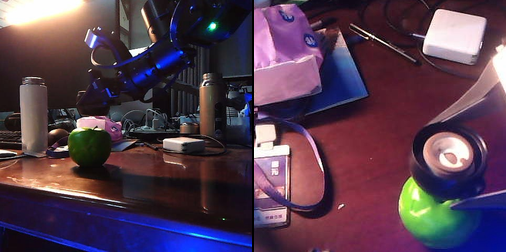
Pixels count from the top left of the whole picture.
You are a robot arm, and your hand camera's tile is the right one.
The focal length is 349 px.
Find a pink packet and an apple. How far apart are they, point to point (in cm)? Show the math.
Pink packet: at (275, 54), depth ≈ 43.4 cm
Apple: at (437, 219), depth ≈ 32.7 cm
Difference in the image plane ≈ 24.6 cm
Depth difference = 43.4 - 32.7 = 10.7 cm
Total distance = sqrt(difference in the image plane^2 + depth difference^2) = sqrt(24.6^2 + 10.7^2) = 26.8 cm
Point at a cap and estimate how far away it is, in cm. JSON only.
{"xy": [449, 156], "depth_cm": 29.8}
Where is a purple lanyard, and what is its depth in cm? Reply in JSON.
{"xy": [265, 185], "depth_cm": 42.5}
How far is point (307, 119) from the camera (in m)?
0.488
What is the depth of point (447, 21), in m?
0.532
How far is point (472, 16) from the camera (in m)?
0.533
